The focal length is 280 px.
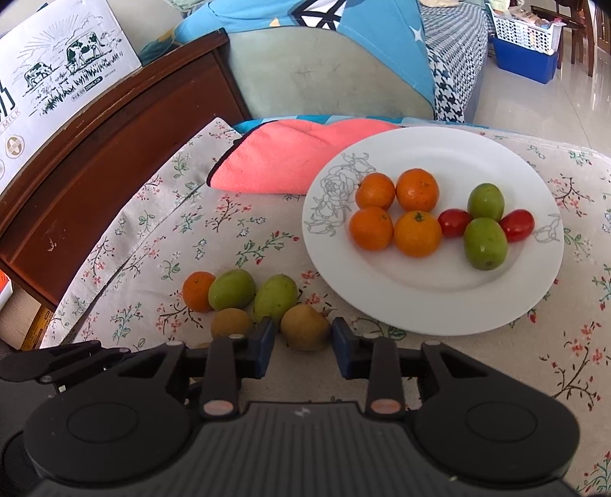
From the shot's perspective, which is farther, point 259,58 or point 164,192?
point 259,58

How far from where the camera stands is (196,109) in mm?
379

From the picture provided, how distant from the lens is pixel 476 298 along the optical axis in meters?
0.145

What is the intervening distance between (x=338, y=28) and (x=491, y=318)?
34.5 cm

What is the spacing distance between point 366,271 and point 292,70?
13.41 inches

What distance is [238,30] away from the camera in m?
0.330

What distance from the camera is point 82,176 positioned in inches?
10.57

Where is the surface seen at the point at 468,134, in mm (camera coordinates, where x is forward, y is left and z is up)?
(217, -158, 116)

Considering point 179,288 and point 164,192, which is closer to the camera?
point 179,288

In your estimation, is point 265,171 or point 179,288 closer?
point 179,288

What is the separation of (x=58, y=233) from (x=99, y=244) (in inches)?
2.47

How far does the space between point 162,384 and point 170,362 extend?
0.013m

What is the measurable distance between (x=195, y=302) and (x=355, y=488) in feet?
0.617

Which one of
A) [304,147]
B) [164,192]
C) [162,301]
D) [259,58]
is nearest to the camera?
[162,301]

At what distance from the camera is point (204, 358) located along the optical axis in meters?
0.086

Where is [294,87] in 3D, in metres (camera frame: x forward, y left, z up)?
(0.382, 0.011, 0.260)

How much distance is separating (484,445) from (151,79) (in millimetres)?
439

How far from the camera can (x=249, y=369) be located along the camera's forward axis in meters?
0.093

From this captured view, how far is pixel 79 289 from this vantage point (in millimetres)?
269

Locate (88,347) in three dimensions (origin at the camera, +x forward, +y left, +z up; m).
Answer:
(0.145, 0.143, -0.061)

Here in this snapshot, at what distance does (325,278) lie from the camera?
17.8 centimetres

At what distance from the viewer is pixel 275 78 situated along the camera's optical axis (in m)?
0.384

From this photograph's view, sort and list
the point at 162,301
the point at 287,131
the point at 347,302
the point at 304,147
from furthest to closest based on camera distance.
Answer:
the point at 287,131
the point at 304,147
the point at 162,301
the point at 347,302
